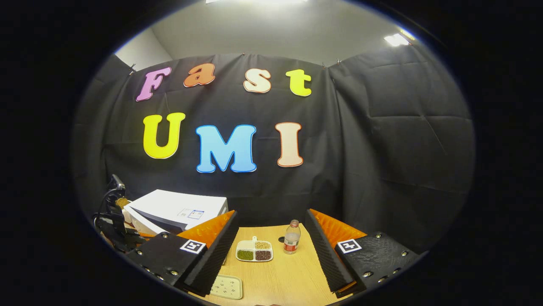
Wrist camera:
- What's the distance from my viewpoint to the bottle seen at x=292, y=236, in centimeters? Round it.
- Estimated at 41 cm.
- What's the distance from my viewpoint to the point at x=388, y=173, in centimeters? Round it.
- Estimated at 51 cm.
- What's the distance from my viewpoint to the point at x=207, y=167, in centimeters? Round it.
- Estimated at 70 cm.
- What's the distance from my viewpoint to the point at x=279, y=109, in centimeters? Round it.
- Estimated at 80 cm.
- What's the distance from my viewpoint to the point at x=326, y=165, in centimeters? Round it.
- Estimated at 83 cm.
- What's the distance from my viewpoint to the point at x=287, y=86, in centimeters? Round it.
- Estimated at 82 cm.
